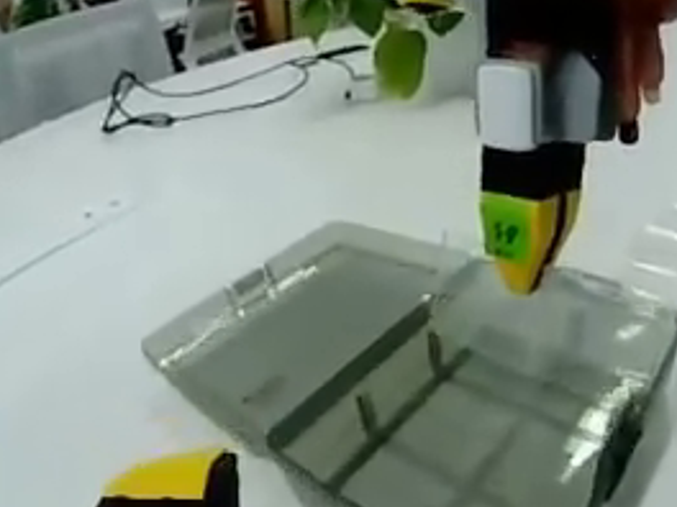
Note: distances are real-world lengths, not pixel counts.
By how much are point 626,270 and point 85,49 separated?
1154 mm

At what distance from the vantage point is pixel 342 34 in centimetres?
124.6

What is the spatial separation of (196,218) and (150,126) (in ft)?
1.20

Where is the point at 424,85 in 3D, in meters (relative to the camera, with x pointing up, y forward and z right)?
(0.217, 0.673, 0.105)

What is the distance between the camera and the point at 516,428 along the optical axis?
23.3 cm

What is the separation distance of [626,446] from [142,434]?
23.7 cm

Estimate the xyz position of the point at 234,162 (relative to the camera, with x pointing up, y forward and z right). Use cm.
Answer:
(9.7, 59.1, -11.9)

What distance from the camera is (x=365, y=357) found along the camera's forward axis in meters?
0.24

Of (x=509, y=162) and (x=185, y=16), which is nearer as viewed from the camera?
(x=509, y=162)

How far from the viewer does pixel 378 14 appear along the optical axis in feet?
2.08

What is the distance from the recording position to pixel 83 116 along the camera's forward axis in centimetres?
93.8

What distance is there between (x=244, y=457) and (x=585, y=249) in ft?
0.87

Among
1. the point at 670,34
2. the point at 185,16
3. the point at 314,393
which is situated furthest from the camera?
the point at 185,16

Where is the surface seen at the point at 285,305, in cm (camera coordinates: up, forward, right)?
(-3.0, 31.2, -3.1)

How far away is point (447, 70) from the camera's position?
0.68 m

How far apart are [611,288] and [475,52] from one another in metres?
0.55

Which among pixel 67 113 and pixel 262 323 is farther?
pixel 67 113

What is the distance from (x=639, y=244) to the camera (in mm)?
344

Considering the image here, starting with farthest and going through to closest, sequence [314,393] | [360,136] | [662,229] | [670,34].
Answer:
[670,34] > [360,136] > [662,229] > [314,393]

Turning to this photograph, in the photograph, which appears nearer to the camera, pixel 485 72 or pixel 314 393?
pixel 485 72

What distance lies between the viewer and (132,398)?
29.6 centimetres

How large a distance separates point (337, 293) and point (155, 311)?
143 millimetres

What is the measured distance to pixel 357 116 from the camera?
0.68 metres
